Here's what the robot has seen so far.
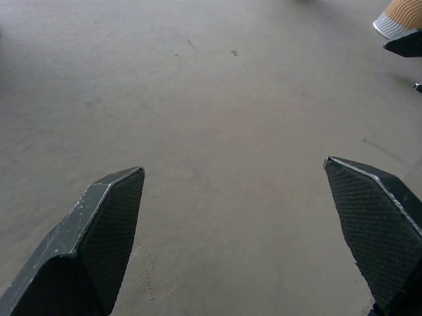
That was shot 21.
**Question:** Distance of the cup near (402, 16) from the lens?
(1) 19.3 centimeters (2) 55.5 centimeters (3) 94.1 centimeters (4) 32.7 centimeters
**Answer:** (4) 32.7 centimeters

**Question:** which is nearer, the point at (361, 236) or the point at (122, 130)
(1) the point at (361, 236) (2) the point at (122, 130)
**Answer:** (1) the point at (361, 236)

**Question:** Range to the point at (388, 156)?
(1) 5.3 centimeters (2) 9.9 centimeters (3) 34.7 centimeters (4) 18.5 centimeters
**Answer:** (4) 18.5 centimeters

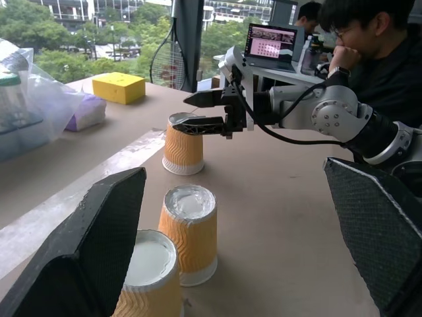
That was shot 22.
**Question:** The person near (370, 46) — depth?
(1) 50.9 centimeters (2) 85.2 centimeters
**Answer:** (2) 85.2 centimeters

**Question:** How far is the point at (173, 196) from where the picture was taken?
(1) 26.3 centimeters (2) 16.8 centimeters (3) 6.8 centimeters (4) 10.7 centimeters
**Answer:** (1) 26.3 centimeters

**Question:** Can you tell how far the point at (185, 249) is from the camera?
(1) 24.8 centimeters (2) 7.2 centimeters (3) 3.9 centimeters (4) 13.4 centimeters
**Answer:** (1) 24.8 centimeters

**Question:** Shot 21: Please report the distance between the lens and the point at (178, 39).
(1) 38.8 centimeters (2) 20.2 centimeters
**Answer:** (2) 20.2 centimeters

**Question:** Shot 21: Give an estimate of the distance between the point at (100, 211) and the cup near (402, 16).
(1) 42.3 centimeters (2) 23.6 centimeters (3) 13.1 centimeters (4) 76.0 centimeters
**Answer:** (1) 42.3 centimeters

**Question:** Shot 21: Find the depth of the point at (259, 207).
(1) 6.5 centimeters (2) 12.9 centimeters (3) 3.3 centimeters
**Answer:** (2) 12.9 centimeters

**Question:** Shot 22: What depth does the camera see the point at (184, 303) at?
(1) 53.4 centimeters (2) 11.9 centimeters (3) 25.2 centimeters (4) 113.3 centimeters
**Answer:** (3) 25.2 centimeters

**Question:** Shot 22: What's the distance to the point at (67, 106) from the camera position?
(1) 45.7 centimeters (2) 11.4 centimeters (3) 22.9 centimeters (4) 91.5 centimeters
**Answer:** (1) 45.7 centimeters

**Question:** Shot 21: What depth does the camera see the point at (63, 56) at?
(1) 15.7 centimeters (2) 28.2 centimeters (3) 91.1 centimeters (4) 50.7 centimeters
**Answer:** (1) 15.7 centimeters

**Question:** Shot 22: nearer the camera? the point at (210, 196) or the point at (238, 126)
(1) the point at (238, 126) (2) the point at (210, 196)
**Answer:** (2) the point at (210, 196)

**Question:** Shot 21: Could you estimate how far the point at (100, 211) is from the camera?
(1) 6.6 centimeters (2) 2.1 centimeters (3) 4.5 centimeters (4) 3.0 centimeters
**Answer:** (1) 6.6 centimeters

